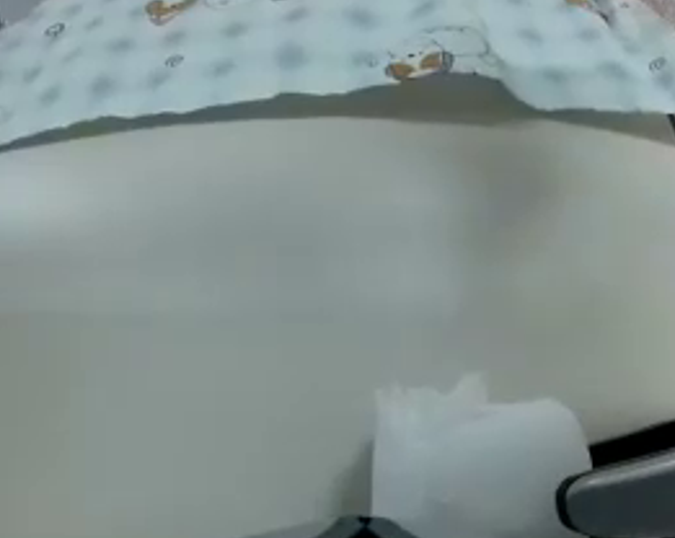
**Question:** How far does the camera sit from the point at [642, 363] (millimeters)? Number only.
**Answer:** 257

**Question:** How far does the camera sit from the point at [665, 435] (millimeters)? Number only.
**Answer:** 160

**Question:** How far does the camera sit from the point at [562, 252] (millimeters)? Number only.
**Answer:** 302

